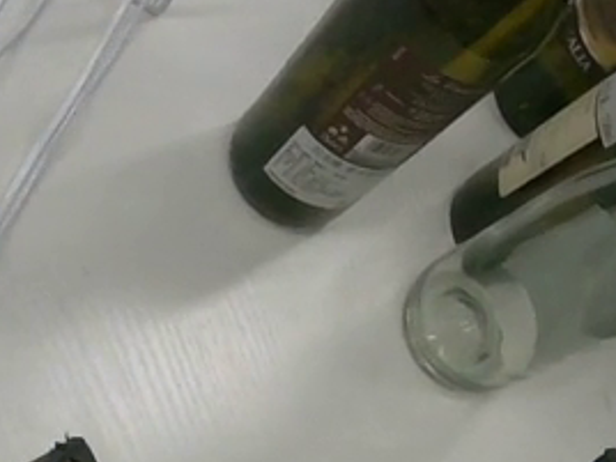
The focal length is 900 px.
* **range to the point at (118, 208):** 18.0in
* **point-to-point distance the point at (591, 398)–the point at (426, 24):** 12.1in
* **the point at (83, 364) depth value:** 16.4in
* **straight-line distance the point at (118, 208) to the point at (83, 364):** 3.2in
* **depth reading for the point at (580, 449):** 21.1in
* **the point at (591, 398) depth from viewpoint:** 21.9in
